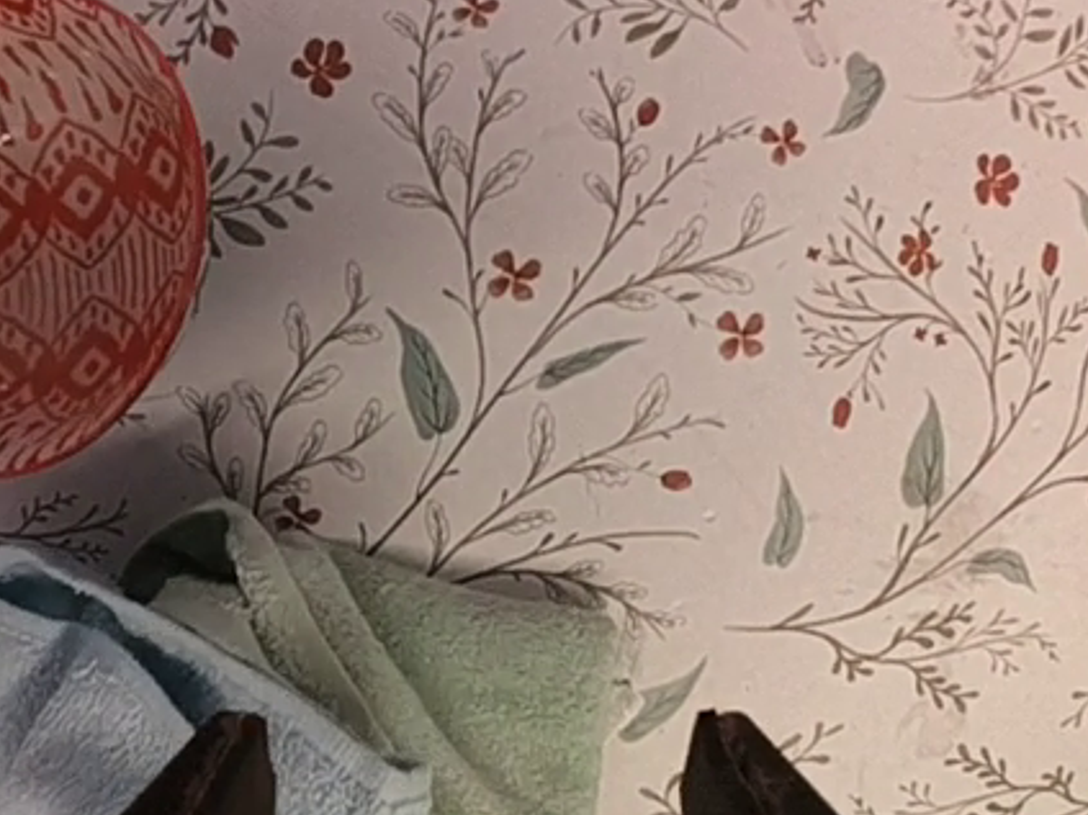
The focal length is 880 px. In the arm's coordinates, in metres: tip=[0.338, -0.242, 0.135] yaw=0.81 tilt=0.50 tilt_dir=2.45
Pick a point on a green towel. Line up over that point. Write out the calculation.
Green towel: at (492, 690)
Spot straight below the gripper: (499, 537)
Error right in the image ≈ -0.002 m
Error up in the image ≈ -0.036 m
Image right, in the arm's axes = (cos(yaw), sin(yaw)) = (cos(0.81), sin(0.81)) = (0.689, 0.724)
Image up, in the arm's axes = (-sin(yaw), cos(yaw)) = (-0.724, 0.689)
Move = error right × image right + error up × image up = -0.002 × (0.689, 0.724) + (-0.036) × (-0.724, 0.689) = (0.025, -0.026) m
Target = tip + move = (0.338, -0.242) + (0.025, -0.026) = (0.363, -0.268) m
Length of the move = √(0.025² + (-0.026)²) = 0.036 m
Lined up already (within 0.02 m)? 0.036 ≥ 0.02, so no
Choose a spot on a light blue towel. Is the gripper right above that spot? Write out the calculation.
Light blue towel: at (34, 698)
Spot straight below the gripper: (499, 537)
Error right in the image ≈ -0.109 m
Error up in the image ≈ -0.035 m
Image right, in the arm's axes = (cos(yaw), sin(yaw)) = (cos(0.81), sin(0.81)) = (0.689, 0.724)
Image up, in the arm's axes = (-sin(yaw), cos(yaw)) = (-0.724, 0.689)
Move = error right × image right + error up × image up = -0.109 × (0.689, 0.724) + (-0.035) × (-0.724, 0.689) = (-0.050, -0.103) m
Target = tip + move = (0.338, -0.242) + (-0.050, -0.103) = (0.288, -0.345) m
Length of the move = √((-0.050)² + (-0.103)²) = 0.114 m
Lined up (within 0.02 m)? 0.114 ≥ 0.02, so no
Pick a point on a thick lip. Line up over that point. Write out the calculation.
Thick lip: at (160, 60)
Spot straight below the gripper: (499, 537)
Error right in the image ≈ -0.073 m
Error up in the image ≈ 0.113 m
Image right, in the arm's axes = (cos(yaw), sin(yaw)) = (cos(0.81), sin(0.81)) = (0.689, 0.724)
Image up, in the arm's axes = (-sin(yaw), cos(yaw)) = (-0.724, 0.689)
Move = error right × image right + error up × image up = -0.073 × (0.689, 0.724) + 0.113 × (-0.724, 0.689) = (-0.132, 0.025) m
Target = tip + move = (0.338, -0.242) + (-0.132, 0.025) = (0.206, -0.217) m
Length of the move = √((-0.132)² + 0.025²) = 0.134 m
Lined up already (within 0.02 m)? 0.134 ≥ 0.02, so no
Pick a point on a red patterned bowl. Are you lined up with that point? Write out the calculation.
Red patterned bowl: at (11, 209)
Spot straight below the gripper: (499, 537)
Error right in the image ≈ -0.139 m
Error up in the image ≈ 0.089 m
Image right, in the arm's axes = (cos(yaw), sin(yaw)) = (cos(0.81), sin(0.81)) = (0.689, 0.724)
Image up, in the arm's axes = (-sin(yaw), cos(yaw)) = (-0.724, 0.689)
Move = error right × image right + error up × image up = -0.139 × (0.689, 0.724) + 0.089 × (-0.724, 0.689) = (-0.160, -0.039) m
Target = tip + move = (0.338, -0.242) + (-0.160, -0.039) = (0.178, -0.281) m
Length of the move = √((-0.160)² + (-0.039)²) = 0.165 m
Lined up (within 0.02 m)? 0.165 ≥ 0.02, so no
